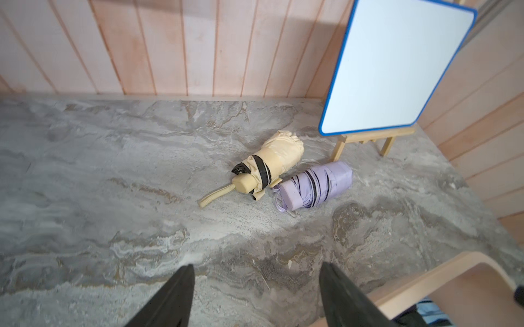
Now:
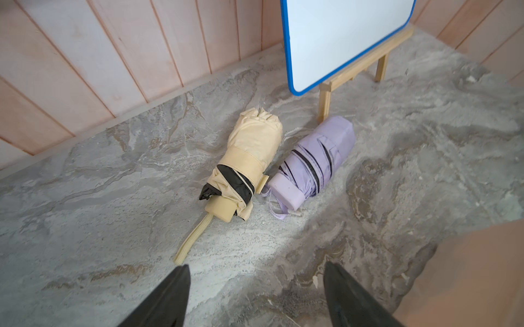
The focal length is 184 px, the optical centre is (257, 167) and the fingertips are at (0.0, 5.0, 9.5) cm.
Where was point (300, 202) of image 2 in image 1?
[298, 205]
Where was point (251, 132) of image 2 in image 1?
[283, 144]
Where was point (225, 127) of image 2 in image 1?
[262, 136]
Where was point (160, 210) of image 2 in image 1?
[200, 168]
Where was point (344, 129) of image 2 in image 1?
[345, 172]
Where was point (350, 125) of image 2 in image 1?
[350, 172]
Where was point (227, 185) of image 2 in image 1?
[256, 168]
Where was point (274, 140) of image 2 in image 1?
[295, 157]
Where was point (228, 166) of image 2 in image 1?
[260, 157]
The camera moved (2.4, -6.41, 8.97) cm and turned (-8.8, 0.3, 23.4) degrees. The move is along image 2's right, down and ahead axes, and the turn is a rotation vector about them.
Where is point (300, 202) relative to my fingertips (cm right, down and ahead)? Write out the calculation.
Match in image 1: (298, 205)
Lens distortion: small
Without the rotation = (298, 205) rotated by (8.8, -0.3, -23.4) degrees = (302, 158)
Parallax in y = 158 - 202 = -44 px
Pixels from centre = 158 - 167 = -9 px
Depth = (focal length × move down - pixels from centre × move ahead) / parallax = (184 × (-6.41) - (-9) × 8.97) / (-44) = (-1179.44 - (-80.73)) / (-44) = -1098.71 / (-44) = 25.0 cm
Right of the camera ≈ 5.8 cm
Down from the camera ≈ 4.4 cm
Offset = (right, down, depth) - fingertips = (5.8, 4.4, 25.0) - (0.0, 5.0, 9.5) = (5.8, -0.6, 15.5) cm
Between the fingers? no
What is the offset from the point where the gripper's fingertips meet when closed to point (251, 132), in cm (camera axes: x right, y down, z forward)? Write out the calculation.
Match in image 1: (283, 144)
Lens distortion: small
Without the rotation = (283, 144) rotated by (8.8, -0.3, -23.4) degrees = (265, 107)
Parallax in y = 107 - 132 = -25 px
Pixels from centre = 107 - 167 = -60 px
Depth = (focal length × move down - pixels from centre × move ahead) / parallax = (184 × (-6.41) - (-60) × 8.97) / (-25) = (-1179.44 - (-538.2)) / (-25) = -641.24 / (-25) = 25.6 cm
Right of the camera ≈ -0.8 cm
Down from the camera ≈ -4.5 cm
Offset = (right, down, depth) - fingertips = (-0.8, -4.5, 25.6) - (0.0, 5.0, 9.5) = (-0.8, -9.5, 16.1) cm
Between the fingers? no
